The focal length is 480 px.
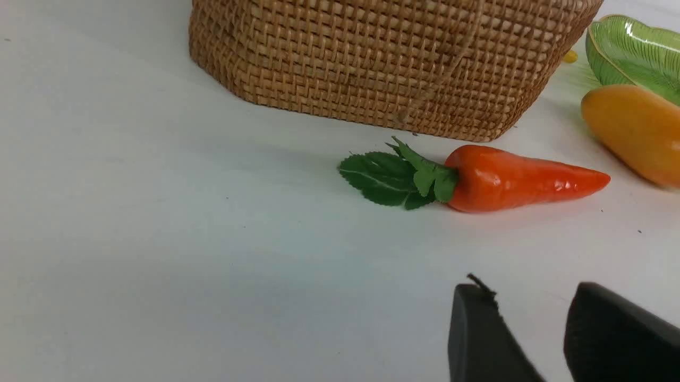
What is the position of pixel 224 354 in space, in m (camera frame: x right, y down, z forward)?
(-0.048, 0.064, 0.195)

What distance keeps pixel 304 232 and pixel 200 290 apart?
6.5cm

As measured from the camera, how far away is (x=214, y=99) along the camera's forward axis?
0.31 meters

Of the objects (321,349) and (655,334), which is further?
(321,349)

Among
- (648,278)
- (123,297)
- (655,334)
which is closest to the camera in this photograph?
(655,334)

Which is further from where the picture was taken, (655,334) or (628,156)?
(628,156)

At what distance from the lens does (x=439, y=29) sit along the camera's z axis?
289 mm

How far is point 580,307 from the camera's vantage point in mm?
112

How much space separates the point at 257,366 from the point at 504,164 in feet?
0.61

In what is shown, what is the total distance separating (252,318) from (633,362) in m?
0.15

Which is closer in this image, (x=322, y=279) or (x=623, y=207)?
(x=322, y=279)

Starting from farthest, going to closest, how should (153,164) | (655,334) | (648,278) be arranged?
1. (648,278)
2. (153,164)
3. (655,334)

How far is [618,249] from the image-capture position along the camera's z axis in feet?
1.13

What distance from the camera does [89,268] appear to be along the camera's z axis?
201mm

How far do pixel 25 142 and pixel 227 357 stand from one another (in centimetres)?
14.7

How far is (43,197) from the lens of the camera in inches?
8.52

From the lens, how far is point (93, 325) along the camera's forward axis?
18.5 cm

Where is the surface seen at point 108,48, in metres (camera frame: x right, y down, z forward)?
(-0.150, -0.095, 0.308)

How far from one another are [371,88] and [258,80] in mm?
73

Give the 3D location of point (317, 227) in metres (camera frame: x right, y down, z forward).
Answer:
(-0.014, 0.017, 0.261)

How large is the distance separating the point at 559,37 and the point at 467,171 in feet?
0.34

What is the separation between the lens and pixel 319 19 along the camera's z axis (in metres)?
0.28

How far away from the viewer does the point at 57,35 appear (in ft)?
0.98
